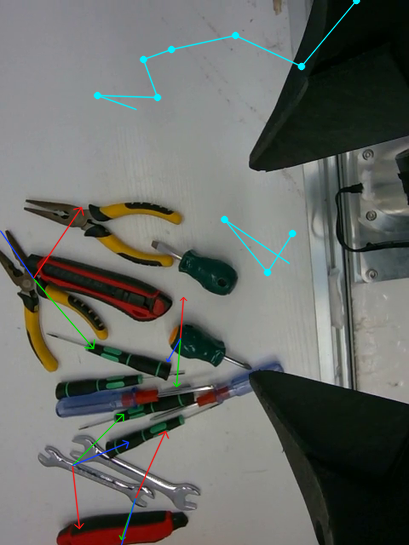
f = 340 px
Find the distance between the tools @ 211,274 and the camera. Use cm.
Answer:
Close to 32.8 cm.
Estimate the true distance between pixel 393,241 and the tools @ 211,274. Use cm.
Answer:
roughly 17.9 cm
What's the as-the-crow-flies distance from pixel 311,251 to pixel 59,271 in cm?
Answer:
About 26.5 cm.
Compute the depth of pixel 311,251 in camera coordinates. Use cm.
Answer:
About 35.4 cm.
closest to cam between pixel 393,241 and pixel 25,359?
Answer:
Pixel 393,241 sits closer.
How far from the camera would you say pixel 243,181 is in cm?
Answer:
34.1 cm.
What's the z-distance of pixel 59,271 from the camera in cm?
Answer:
34.7 cm from the camera.
